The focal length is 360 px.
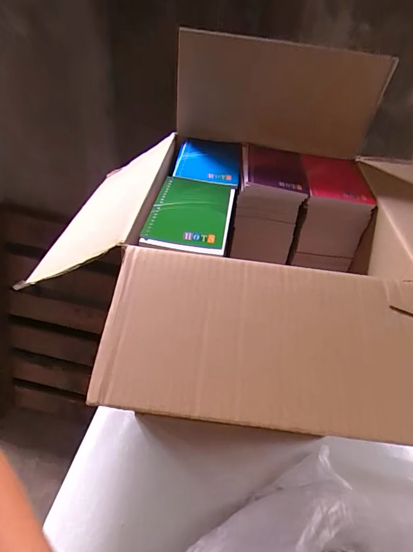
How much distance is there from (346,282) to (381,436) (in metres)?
0.124

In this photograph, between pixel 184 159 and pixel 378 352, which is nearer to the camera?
pixel 378 352

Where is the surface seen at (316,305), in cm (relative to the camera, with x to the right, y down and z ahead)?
(9.3, 2.5, 30.6)

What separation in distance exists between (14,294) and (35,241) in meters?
0.199

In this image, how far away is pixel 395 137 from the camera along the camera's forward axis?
0.845m

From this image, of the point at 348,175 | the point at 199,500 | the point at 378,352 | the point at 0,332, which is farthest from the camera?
the point at 0,332

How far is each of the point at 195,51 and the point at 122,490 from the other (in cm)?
58.0

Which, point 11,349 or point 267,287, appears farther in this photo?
point 11,349

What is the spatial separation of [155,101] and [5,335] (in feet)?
2.887

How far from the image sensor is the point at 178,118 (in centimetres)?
85.2

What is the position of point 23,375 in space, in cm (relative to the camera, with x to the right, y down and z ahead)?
(-62.8, 34.2, 124.4)

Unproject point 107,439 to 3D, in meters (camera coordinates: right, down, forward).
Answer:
(-0.134, 0.219, 0.486)

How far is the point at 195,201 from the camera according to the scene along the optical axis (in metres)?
0.409

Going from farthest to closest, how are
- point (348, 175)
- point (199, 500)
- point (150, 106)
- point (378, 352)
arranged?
point (150, 106) → point (348, 175) → point (199, 500) → point (378, 352)

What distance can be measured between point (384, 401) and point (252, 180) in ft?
0.934

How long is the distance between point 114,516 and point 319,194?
1.497ft

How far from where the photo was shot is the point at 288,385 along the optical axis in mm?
273

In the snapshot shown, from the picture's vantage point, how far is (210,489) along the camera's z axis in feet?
1.451

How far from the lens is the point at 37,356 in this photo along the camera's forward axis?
1.214m

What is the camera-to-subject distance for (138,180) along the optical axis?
54.8 centimetres

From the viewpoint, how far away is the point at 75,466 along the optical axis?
460 millimetres

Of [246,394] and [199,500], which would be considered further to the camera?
[199,500]

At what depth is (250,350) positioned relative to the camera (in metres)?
0.286
